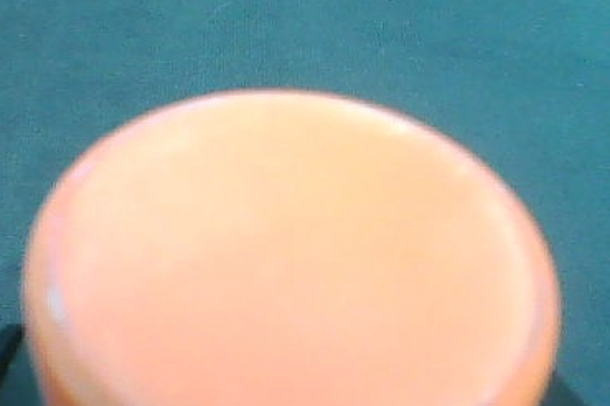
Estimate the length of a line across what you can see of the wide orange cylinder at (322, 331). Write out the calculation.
Physical size: about 4.9 cm
Opposite edges: (27, 331), (559, 331)
Size in the image = 559 - 27 = 532 px
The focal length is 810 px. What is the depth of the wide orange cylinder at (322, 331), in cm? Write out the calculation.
Distance from the camera = focal length * physical size / size in the image = 810 * 4.9 / 532 = 7.5 cm
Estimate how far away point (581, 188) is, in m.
0.534
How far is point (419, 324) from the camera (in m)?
0.075
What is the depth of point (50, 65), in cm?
62.3
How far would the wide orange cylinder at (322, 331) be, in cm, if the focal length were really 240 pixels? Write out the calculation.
Distance from the camera = focal length * physical size / size in the image = 240 * 4.9 / 532 = 2.2 cm
